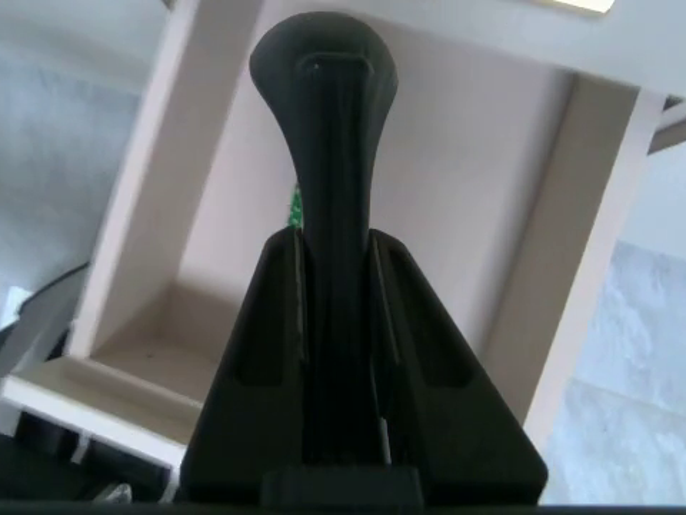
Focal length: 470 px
**Question:** How far away from the viewer does point 560,457 sit?
a) 83.6 cm b) 19.9 cm c) 40.7 cm d) 171.5 cm
**Answer:** a) 83.6 cm

**Question:** How far away from the viewer does point 136,288 sit?
a) 41.1 cm b) 72.5 cm
**Answer:** a) 41.1 cm

**Question:** How far away from the viewer does point 592,366 sit?
a) 41.1 cm b) 162.2 cm c) 81.6 cm
**Answer:** c) 81.6 cm

**Question:** How far away from the viewer does point 450,203 sit?
a) 83.2 cm b) 46.6 cm
**Answer:** b) 46.6 cm

